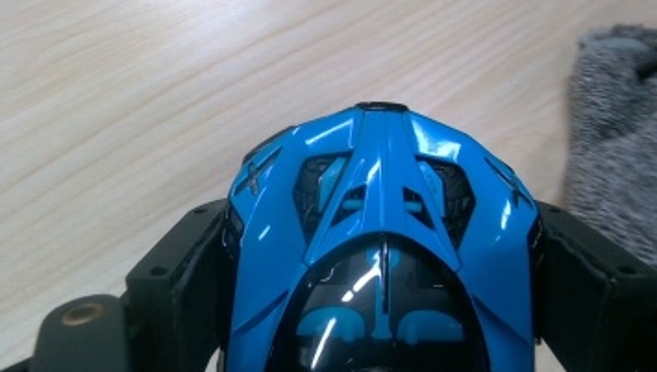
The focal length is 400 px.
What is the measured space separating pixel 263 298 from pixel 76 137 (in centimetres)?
14.9

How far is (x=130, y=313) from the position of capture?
0.064 metres

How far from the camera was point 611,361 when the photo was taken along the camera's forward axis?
0.211 feet

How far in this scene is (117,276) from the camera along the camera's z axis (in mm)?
153

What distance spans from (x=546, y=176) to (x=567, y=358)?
12.4 cm

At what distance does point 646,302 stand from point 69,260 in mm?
176

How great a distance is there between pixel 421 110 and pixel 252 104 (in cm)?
7.8

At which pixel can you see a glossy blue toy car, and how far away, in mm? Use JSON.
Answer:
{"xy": [384, 254], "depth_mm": 70}

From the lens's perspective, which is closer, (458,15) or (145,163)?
(145,163)

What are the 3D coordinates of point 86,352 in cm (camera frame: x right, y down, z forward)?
(-3.3, 2.3, 5.5)

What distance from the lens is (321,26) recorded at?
0.204 metres

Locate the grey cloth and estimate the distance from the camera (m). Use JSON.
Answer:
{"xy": [643, 189], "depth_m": 0.165}

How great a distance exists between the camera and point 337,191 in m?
0.074

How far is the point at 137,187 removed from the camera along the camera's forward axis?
167mm

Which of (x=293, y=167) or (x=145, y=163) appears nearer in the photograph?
(x=293, y=167)

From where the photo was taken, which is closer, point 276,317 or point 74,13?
point 276,317

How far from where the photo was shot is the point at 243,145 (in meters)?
0.176

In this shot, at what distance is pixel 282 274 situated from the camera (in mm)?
69

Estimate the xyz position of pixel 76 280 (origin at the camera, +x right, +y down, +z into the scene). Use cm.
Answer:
(-9.5, 3.6, 15.1)
